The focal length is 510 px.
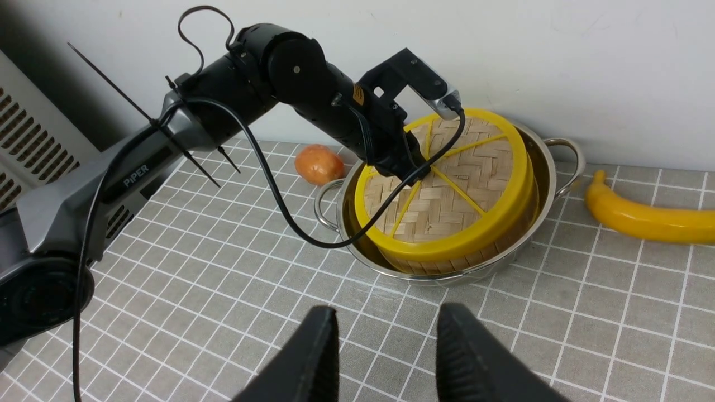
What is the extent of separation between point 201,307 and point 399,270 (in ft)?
1.022

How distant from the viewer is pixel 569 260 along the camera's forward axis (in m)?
0.595

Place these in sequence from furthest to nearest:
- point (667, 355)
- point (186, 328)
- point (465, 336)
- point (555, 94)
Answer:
point (186, 328) → point (555, 94) → point (667, 355) → point (465, 336)

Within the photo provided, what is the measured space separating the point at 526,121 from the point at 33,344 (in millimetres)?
814

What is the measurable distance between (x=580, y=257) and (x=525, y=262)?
6.1 centimetres

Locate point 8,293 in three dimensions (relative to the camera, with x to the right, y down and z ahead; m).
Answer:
(-0.241, 0.056, 0.340)

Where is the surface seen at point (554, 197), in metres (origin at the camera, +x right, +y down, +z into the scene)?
(0.211, -0.014, 0.577)

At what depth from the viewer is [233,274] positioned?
0.761 meters

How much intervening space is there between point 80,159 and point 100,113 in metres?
0.202

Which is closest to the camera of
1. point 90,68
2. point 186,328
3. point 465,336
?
point 465,336

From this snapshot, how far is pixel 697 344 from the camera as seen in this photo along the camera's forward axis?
49.3 cm

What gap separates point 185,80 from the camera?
39.5 centimetres

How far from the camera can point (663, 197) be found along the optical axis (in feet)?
1.998

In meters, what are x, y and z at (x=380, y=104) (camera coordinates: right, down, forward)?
(0.012, -0.102, 0.490)

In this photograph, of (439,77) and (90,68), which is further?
(90,68)

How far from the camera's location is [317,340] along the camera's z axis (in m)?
0.096

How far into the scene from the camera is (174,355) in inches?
27.37

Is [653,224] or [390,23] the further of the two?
[390,23]

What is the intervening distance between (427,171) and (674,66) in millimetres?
282

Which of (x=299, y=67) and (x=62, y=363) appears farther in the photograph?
(x=62, y=363)

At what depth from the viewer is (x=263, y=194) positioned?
862 mm

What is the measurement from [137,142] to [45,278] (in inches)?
4.61

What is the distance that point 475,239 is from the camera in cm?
55.1
